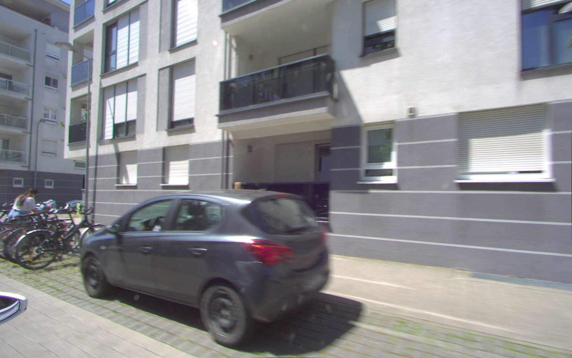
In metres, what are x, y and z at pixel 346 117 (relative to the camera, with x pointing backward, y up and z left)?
(-7.04, 1.54, -1.44)

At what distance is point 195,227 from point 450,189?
492 centimetres

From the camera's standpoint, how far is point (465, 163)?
586 centimetres

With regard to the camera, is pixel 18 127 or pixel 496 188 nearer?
pixel 496 188

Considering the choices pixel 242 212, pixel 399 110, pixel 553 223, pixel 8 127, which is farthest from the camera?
pixel 8 127

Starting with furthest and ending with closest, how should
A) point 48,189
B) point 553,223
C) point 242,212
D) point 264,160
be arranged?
point 48,189
point 264,160
point 553,223
point 242,212

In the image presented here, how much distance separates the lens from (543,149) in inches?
206

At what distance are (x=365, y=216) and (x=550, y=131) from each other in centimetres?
360

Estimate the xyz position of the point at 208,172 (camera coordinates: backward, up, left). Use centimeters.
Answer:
(-938, 36, 251)

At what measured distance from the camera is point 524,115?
542 centimetres

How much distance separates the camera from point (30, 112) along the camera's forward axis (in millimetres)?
25336

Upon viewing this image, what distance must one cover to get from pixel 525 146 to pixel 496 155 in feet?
1.52

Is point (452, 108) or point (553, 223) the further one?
point (452, 108)

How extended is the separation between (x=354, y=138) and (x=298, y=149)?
9.47 ft

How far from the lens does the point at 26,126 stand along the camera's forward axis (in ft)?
82.5

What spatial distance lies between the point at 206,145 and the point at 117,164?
5186mm

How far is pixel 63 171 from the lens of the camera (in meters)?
27.4

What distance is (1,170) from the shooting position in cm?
2398

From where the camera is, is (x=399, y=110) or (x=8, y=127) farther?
(x=8, y=127)

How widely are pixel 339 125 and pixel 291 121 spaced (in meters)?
1.27

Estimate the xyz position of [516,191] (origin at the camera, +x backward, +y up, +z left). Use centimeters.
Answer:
(-528, -11, -415)

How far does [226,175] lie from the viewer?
894 cm

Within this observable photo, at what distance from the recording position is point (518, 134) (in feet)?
17.9
